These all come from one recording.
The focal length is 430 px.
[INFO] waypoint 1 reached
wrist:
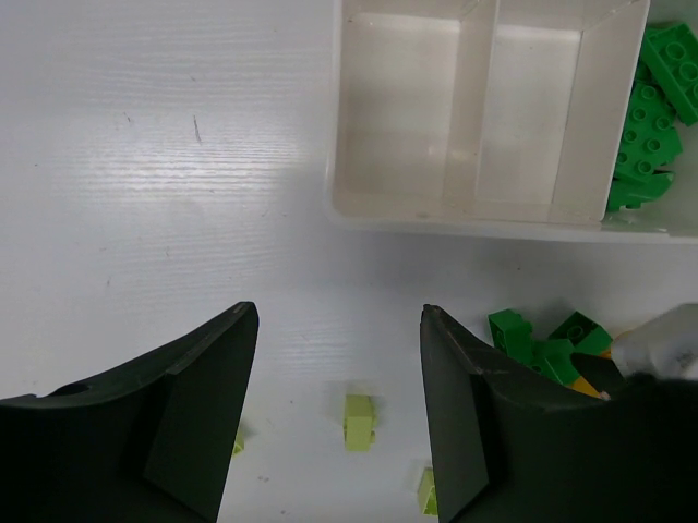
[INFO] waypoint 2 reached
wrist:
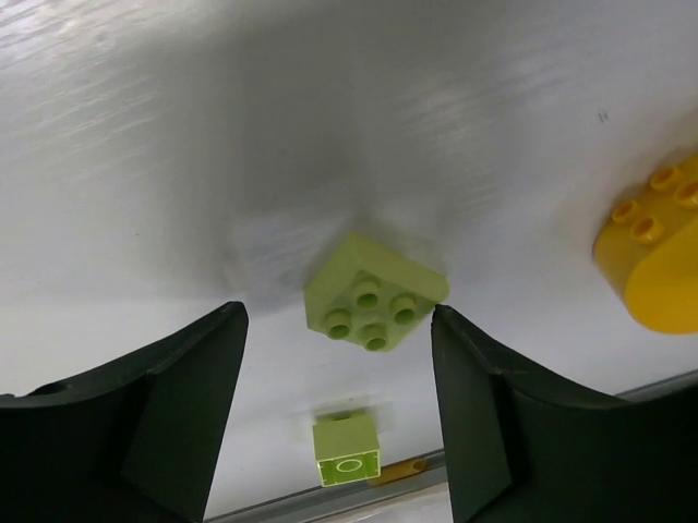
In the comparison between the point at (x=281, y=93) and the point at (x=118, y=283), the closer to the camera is the point at (x=281, y=93).
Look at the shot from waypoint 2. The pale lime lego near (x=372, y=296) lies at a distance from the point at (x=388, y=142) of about 4.9 cm.
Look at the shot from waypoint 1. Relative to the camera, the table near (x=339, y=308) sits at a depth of 33.9 cm.
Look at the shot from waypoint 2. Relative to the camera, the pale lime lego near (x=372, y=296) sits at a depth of 14.1 cm.
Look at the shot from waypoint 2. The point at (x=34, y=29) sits 9.6 cm from the camera.
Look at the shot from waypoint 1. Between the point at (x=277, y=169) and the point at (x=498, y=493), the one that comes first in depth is the point at (x=498, y=493).
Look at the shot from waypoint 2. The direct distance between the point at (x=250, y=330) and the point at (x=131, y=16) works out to 11.2 cm.
